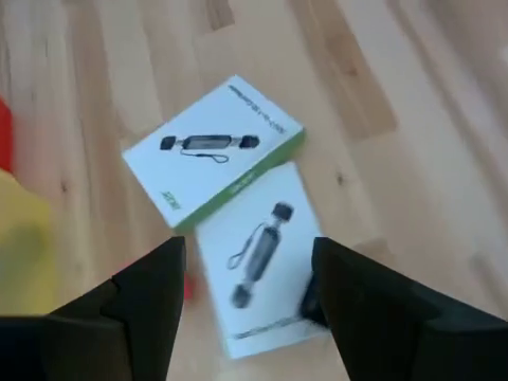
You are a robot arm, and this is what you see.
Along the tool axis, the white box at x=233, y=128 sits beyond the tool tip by 0.16 m.
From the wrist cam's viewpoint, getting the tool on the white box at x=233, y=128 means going up.
